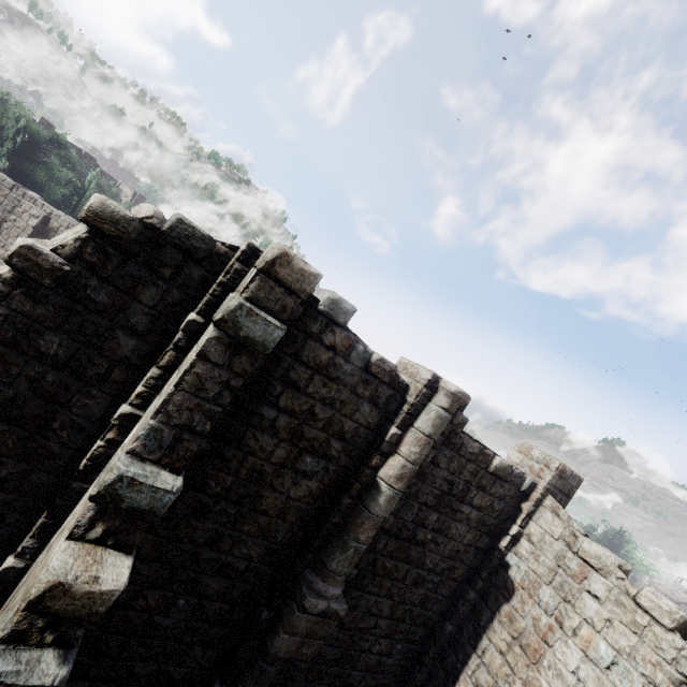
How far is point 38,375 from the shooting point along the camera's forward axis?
4.82 metres

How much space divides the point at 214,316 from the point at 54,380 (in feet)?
8.17

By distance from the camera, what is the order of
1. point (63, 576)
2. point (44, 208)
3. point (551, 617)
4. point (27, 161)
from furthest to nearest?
point (27, 161)
point (44, 208)
point (551, 617)
point (63, 576)

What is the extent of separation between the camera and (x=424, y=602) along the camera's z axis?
862 centimetres

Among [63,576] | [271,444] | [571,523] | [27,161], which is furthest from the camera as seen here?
[27,161]

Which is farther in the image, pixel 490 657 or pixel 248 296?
pixel 490 657

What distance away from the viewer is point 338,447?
6844 mm

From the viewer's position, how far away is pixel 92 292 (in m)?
4.85

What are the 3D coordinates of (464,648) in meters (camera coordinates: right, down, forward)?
(2.97, 7.52, 8.45)

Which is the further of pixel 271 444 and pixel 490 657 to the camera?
pixel 490 657

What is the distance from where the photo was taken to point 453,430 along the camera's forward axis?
7836 mm

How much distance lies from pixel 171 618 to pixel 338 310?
6.42 meters

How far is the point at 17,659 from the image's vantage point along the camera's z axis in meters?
3.50

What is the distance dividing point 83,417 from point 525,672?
10063mm

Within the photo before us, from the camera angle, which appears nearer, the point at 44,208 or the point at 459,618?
the point at 459,618

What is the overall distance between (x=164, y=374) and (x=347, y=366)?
3.09m

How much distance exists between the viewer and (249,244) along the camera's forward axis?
17.1ft

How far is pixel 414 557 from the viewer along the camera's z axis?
26.9 ft

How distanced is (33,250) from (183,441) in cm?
314

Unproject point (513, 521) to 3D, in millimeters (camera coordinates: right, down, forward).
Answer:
(4446, 4643, 8977)

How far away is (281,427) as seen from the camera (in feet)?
20.7

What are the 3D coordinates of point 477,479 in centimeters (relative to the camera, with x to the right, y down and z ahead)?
(327, 332, 840)

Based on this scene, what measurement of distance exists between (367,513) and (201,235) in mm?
5803
